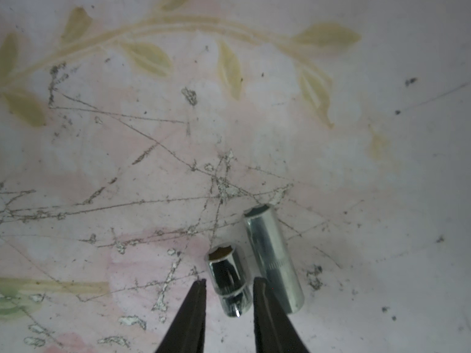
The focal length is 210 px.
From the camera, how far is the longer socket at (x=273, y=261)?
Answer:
0.097 m.
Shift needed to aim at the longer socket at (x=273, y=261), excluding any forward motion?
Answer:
Right by 0.021 m, up by 0.010 m.
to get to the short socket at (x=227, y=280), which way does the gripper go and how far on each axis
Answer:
Left by 0.000 m, up by 0.000 m, forward by 0.005 m.
